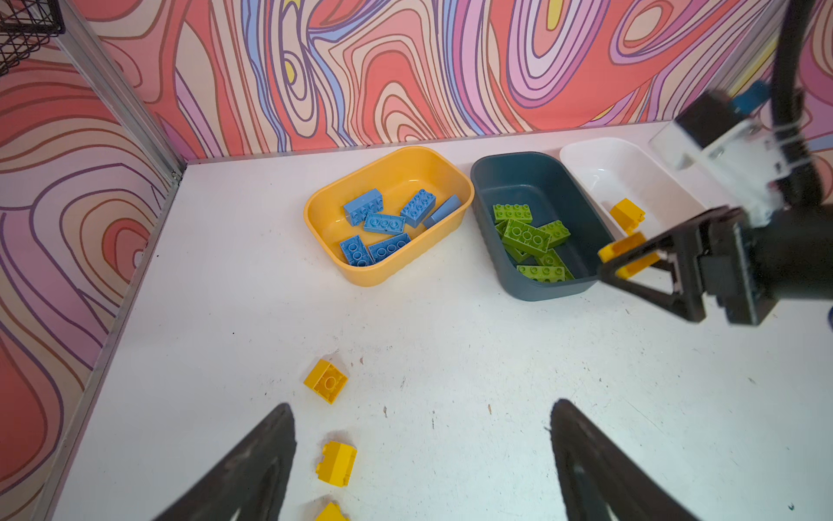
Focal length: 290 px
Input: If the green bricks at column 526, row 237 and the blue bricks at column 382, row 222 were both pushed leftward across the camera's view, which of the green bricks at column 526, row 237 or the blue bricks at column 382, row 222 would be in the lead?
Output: The blue bricks.
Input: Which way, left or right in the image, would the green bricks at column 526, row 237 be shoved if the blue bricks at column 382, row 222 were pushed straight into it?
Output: Right.
